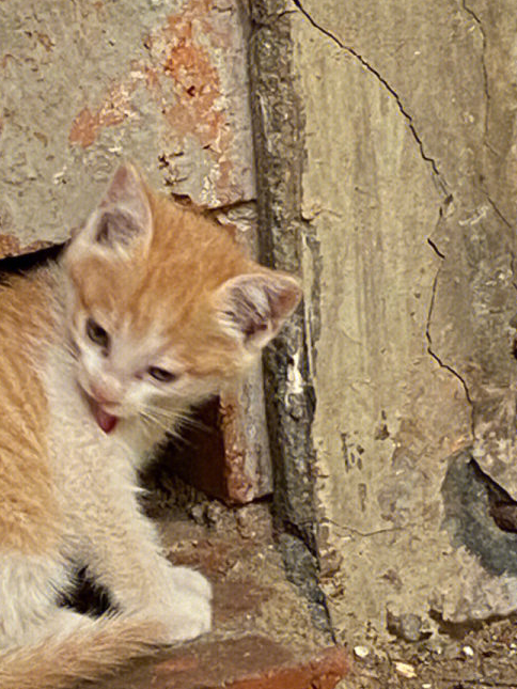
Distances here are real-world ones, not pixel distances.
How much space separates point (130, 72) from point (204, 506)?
1.80 ft

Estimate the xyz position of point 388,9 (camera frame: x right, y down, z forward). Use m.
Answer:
(0.14, -0.36, 2.32)

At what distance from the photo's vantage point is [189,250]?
2290 millimetres

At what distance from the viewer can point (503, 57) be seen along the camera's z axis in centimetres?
240

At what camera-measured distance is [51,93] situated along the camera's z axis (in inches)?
89.2

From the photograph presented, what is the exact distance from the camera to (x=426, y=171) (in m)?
2.39

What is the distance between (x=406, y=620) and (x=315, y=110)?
62 cm

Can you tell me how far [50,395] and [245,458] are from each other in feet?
0.84

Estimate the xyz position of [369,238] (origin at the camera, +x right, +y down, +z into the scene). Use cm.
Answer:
(12, -12, 238)

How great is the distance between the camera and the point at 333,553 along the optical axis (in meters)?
2.44

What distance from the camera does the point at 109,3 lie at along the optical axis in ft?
7.42

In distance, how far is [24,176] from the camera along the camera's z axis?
229cm

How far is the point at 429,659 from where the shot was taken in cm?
251

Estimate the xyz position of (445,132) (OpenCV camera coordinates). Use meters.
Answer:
(0.21, -0.23, 2.39)

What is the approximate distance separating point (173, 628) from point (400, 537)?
1.13 ft

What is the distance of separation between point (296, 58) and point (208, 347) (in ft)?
1.06

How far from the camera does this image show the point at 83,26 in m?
2.26

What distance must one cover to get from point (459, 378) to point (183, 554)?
382 millimetres
